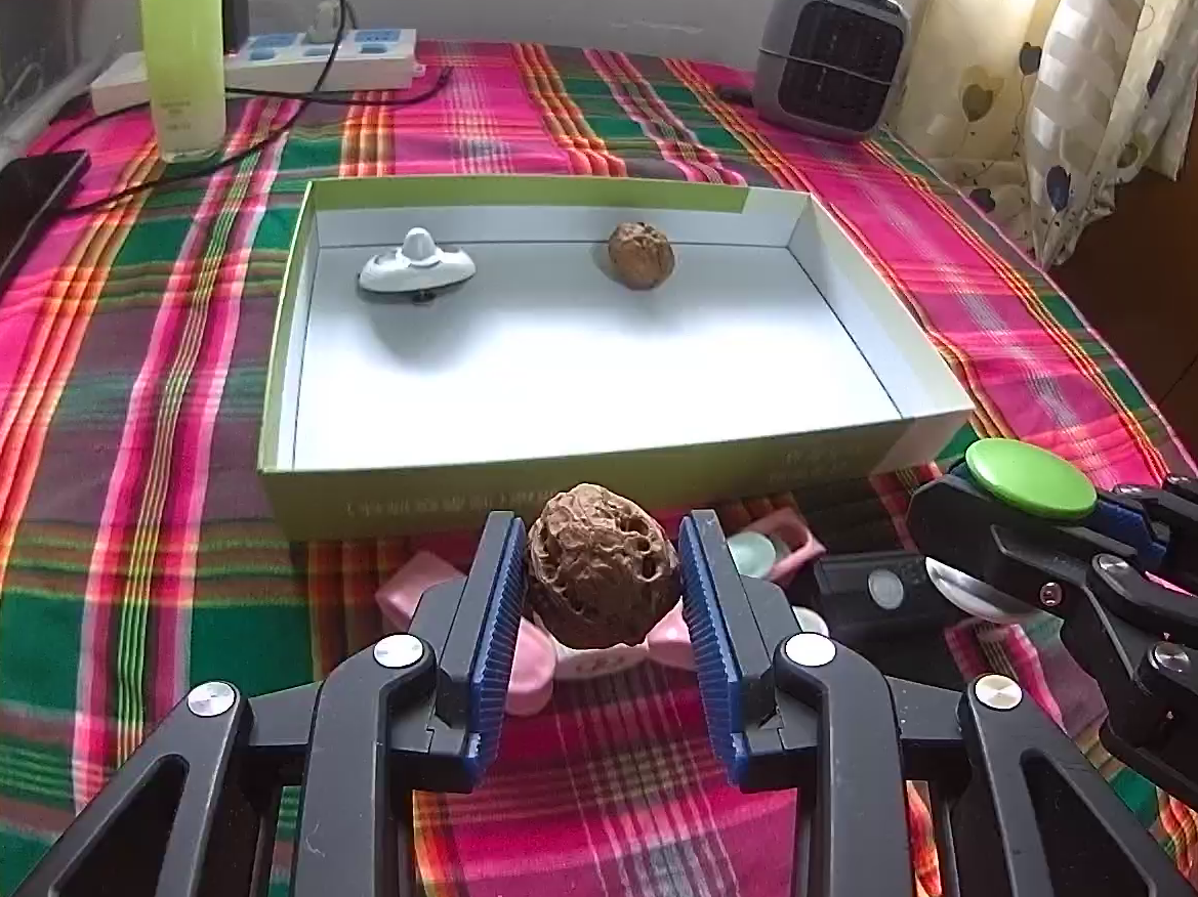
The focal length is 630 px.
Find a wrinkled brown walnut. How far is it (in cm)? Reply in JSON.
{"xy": [603, 577], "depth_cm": 10.2}
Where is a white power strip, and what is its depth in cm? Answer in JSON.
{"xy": [375, 58], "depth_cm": 37.7}
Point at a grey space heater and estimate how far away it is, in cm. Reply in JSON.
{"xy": [831, 68], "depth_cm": 42.7}
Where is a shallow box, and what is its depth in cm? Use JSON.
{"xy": [774, 369], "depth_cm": 25.6}
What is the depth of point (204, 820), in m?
0.044
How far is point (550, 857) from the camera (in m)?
0.119
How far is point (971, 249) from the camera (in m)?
0.392
